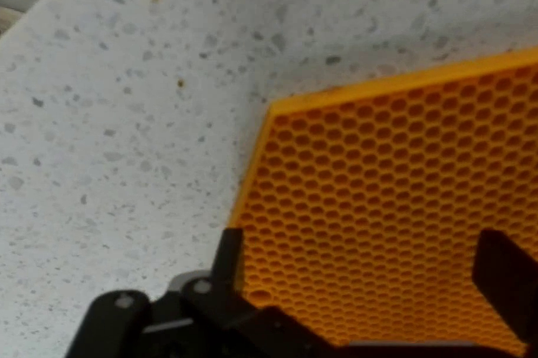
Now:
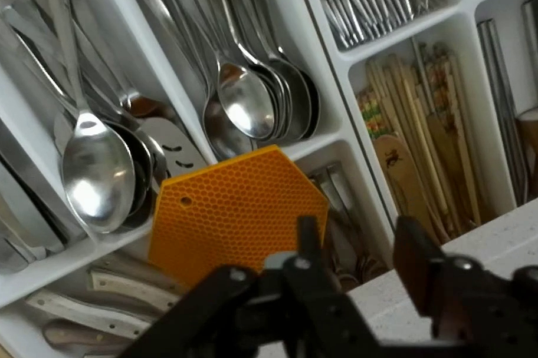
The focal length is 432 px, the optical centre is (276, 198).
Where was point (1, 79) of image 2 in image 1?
out of view
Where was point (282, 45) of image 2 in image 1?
out of view
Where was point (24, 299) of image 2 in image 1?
out of view
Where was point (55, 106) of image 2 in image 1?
out of view
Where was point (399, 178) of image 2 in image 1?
out of view
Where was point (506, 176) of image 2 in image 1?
out of view
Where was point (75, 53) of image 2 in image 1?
out of view
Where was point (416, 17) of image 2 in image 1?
out of view
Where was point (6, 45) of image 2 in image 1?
out of view
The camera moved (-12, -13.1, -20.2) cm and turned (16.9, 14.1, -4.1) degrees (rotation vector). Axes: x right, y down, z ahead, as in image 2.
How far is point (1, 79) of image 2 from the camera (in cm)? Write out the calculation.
Same point in image 1: out of view, so can't triangulate
Estimated depth ≈ 32.8 cm
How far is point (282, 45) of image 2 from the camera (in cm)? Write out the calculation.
Same point in image 1: out of view, so can't triangulate
Estimated depth ≈ 36.4 cm
